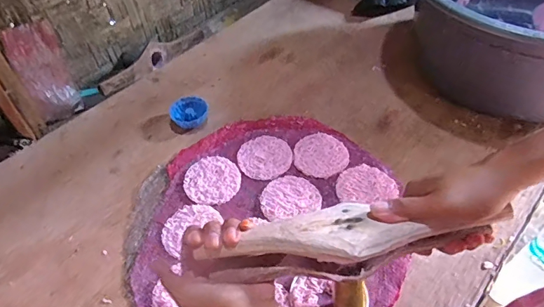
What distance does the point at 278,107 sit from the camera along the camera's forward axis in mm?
686

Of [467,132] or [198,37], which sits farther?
[198,37]

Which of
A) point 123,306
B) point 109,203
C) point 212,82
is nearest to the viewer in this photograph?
point 123,306

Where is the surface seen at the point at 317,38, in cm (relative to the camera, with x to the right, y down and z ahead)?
(9.2, -23.2, 82.5)

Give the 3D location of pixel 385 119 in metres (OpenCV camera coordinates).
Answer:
(0.187, -0.056, 0.667)

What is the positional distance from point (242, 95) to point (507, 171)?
1.492ft

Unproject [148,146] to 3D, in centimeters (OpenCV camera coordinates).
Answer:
(-19.8, -1.1, 64.6)

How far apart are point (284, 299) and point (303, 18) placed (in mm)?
611

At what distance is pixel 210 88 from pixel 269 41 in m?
0.166

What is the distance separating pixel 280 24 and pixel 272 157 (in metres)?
0.384

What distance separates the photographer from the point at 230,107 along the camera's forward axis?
0.694 meters

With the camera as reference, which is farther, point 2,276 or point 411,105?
point 411,105

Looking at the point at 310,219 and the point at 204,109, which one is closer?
the point at 310,219

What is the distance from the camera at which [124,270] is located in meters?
0.500

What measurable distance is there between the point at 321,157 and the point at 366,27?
37.7 centimetres

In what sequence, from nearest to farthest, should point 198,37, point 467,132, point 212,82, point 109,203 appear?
point 109,203, point 467,132, point 212,82, point 198,37

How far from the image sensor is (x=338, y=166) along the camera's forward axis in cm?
59.1

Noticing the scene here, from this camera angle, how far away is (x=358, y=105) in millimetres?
691

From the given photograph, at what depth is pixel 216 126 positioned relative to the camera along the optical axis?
2.187 feet

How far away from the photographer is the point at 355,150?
0.611 metres

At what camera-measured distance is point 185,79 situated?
75.3cm

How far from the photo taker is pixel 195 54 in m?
0.803

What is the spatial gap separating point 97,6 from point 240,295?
2.282ft
